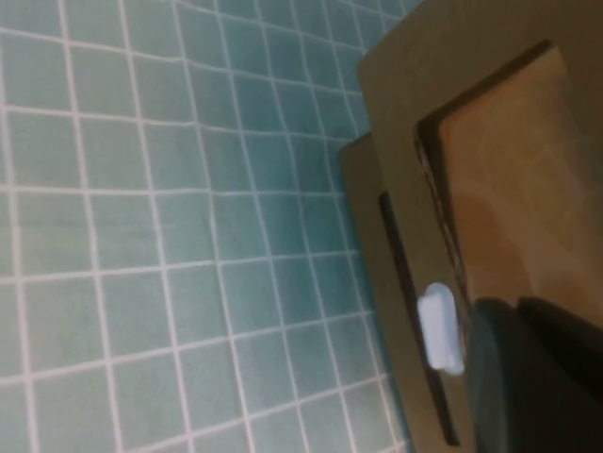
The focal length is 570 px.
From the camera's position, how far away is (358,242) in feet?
1.55

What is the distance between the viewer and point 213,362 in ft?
1.15

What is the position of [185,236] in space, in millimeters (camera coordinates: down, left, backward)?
(2, 71, -371)

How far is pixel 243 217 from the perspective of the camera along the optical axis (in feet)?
1.33

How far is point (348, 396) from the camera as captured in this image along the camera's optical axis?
41.2cm

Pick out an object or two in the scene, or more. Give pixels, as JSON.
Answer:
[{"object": "clear window", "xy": [513, 179]}]

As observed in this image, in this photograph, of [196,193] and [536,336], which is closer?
[536,336]

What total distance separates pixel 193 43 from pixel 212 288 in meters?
0.19

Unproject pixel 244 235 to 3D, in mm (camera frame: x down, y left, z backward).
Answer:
(2, 35, -401)

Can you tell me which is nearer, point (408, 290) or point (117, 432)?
point (117, 432)

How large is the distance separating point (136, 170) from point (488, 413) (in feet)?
1.01

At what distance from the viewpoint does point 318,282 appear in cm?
43.0

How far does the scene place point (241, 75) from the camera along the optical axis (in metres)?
0.45

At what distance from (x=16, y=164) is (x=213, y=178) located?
0.13 metres

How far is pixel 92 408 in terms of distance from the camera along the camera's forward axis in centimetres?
29.8

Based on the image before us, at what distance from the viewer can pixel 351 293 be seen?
0.45 meters

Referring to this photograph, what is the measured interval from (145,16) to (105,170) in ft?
0.44

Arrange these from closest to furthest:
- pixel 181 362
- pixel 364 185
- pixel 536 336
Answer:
1. pixel 536 336
2. pixel 181 362
3. pixel 364 185
